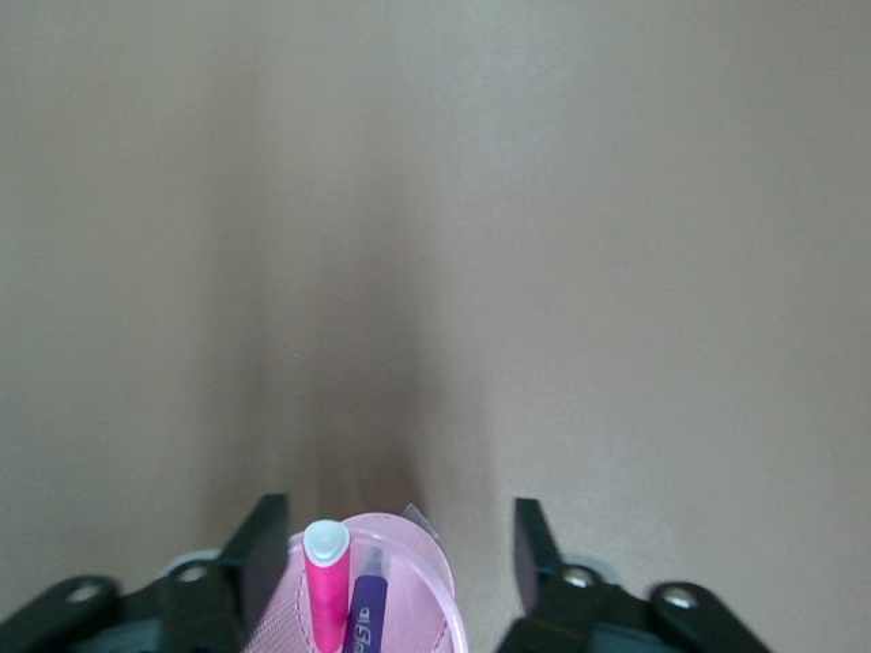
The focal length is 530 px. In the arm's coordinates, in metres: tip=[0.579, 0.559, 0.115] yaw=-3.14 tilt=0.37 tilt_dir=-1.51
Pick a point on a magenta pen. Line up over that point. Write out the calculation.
Magenta pen: at (324, 538)
Going straight down, the gripper lands at: (422, 496)
Offset right in the image ≈ -0.026 m
Offset up in the image ≈ -0.006 m
Image right, in the arm's axes = (cos(yaw), sin(yaw)) = (cos(-3.14), sin(-3.14)) = (-1.000, -0.002)
Image up, in the arm's axes = (-sin(yaw), cos(yaw)) = (0.002, -1.000)
Move = offset right · image right + offset up · image up = -0.026 · (-1.000, -0.002) + (-0.006) · (0.002, -1.000) = (0.026, 0.006) m
New position = tip + move = (0.579, 0.559) + (0.026, 0.006) = (0.605, 0.565) m
Distance to move = √(0.026² + 0.006²) = 0.027 m
Lined up to begin with (within 0.02 m)? 0.027 ≥ 0.02, so no
